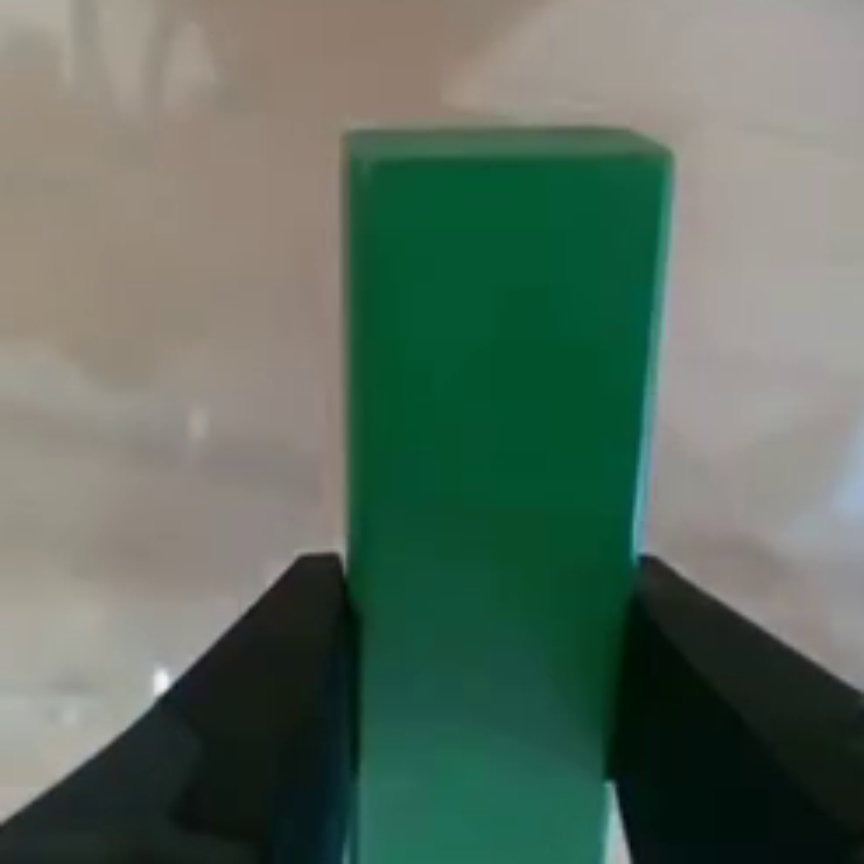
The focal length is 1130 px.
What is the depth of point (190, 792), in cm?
6.1
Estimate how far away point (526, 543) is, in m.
0.09
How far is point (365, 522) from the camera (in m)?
0.09
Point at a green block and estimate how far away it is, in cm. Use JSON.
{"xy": [505, 218], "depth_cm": 7.7}
